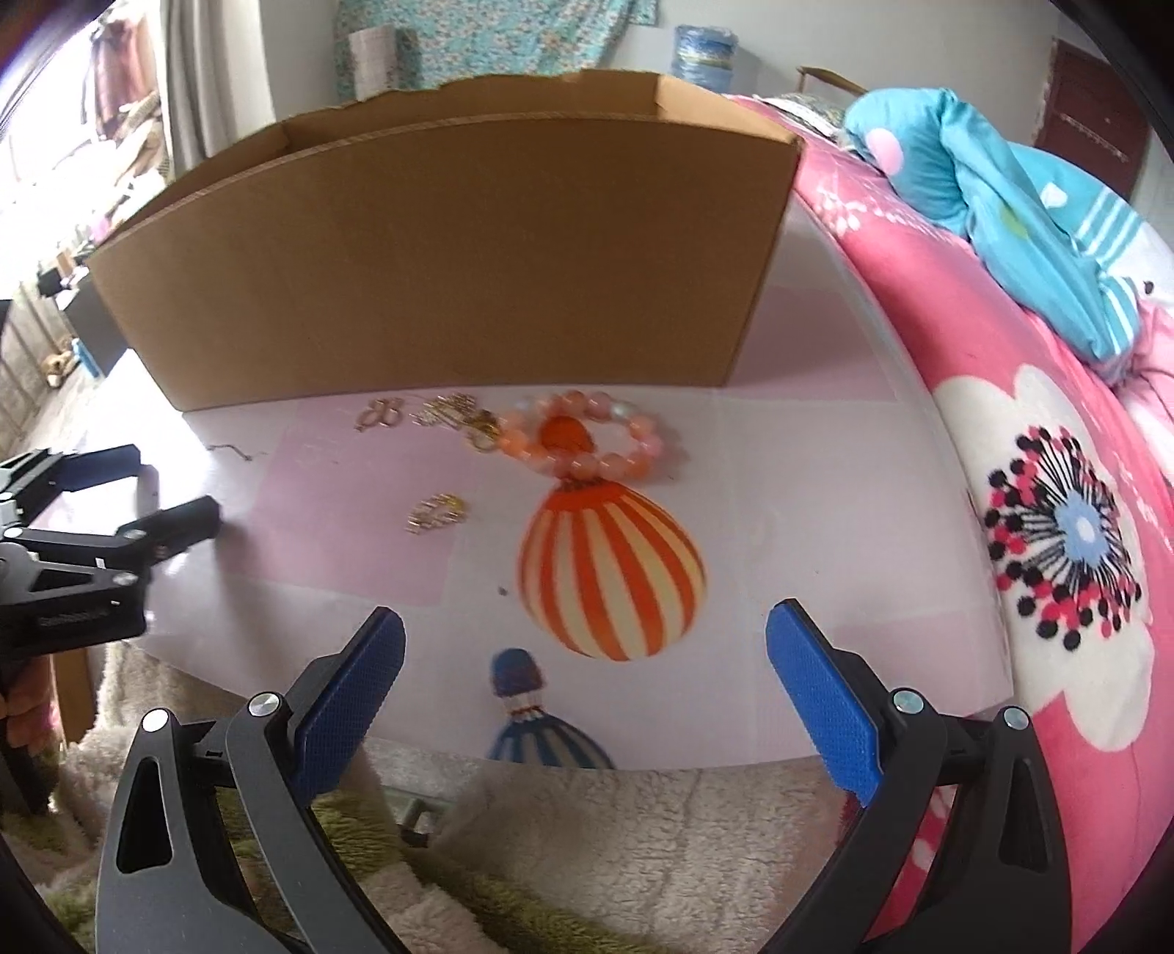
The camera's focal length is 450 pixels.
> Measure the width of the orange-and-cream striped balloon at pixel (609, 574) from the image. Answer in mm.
61 millimeters.
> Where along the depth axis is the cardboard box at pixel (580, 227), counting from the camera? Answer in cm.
12.0 centimeters.
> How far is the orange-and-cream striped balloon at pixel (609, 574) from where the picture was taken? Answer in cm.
13.9 centimeters.
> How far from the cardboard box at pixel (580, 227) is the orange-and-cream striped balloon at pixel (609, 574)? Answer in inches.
4.2 inches.
